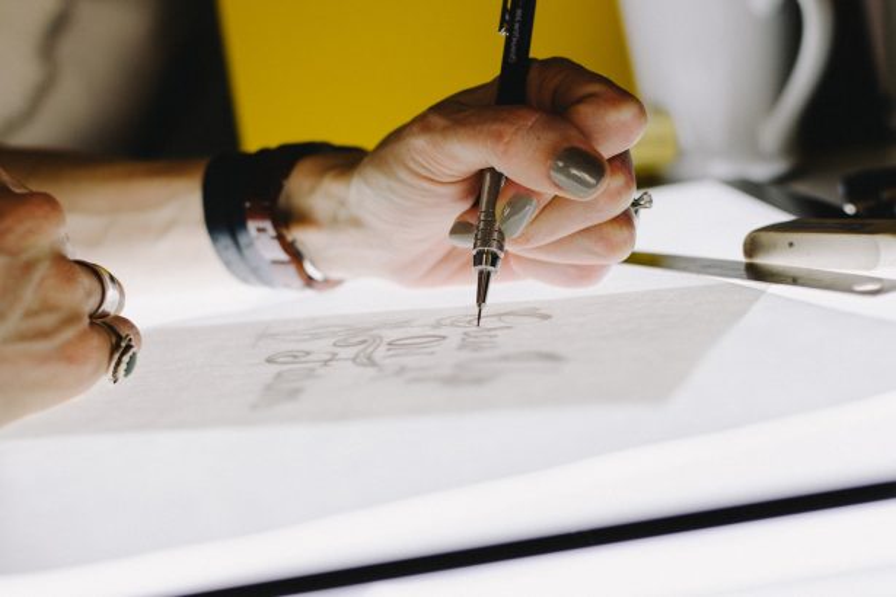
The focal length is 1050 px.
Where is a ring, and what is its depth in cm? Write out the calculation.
Position in the image: (108, 291)
Opposite edges: (95, 264), (114, 313)
Span in the image = √((114 - 95)² + (313 - 264)²) = 53 px
Real span ≈ 1.7 cm
Depth = focal length · real span / span in the image = 1050 · 1.7 / 53 = 33.7 cm
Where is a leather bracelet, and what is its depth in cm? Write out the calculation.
Position in the image: (258, 216)
Opposite edges: (245, 153), (273, 286)
Span in the image = √((273 - 245)² + (286 - 153)²) = 136 px
Real span ≈ 5.4 cm
Depth = focal length · real span / span in the image = 1050 · 5.4 / 136 = 41.7 cm
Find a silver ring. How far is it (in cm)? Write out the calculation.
Position in the image: (120, 353)
Opposite edges: (114, 325), (124, 377)
Span in the image = √((124 - 114)² + (377 - 325)²) = 53 px
Real span ≈ 1.6 cm
Depth = focal length · real span / span in the image = 1050 · 1.6 / 53 = 31.7 cm
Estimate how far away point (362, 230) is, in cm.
42.0
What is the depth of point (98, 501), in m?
0.273
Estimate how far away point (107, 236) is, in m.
0.469
